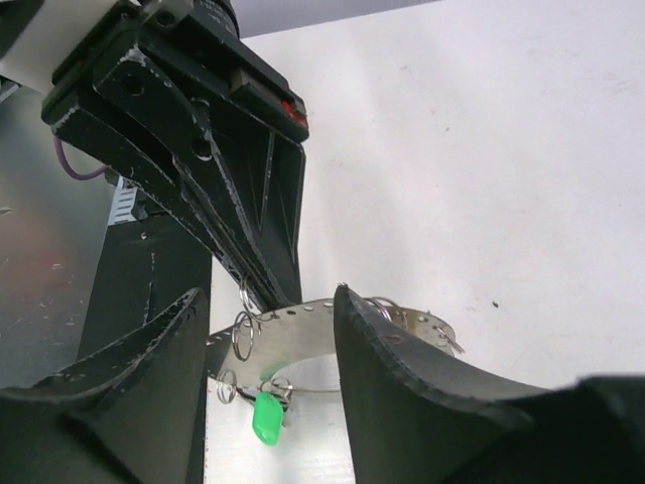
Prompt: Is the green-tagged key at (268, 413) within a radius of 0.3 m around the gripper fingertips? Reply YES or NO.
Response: YES

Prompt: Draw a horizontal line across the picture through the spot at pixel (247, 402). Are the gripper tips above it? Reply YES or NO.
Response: YES

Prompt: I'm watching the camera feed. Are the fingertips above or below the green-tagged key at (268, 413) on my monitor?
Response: above

